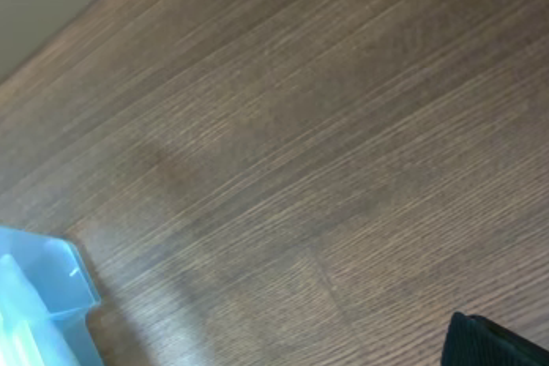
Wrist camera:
<question>Would you say the container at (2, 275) is left or right of the gripper? Answer in a sentence.</question>
<answer>I'm going with left.</answer>
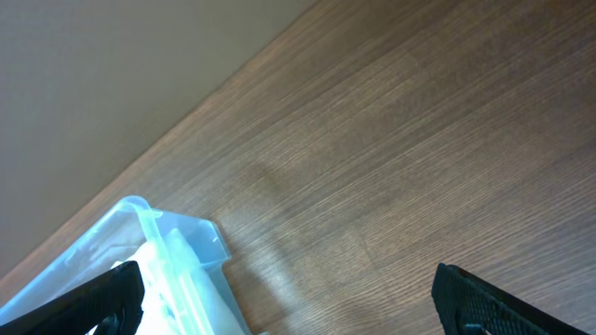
<question>Would you say the container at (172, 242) is left or right of the gripper? Answer in a sentence.</question>
<answer>I'm going with left.</answer>
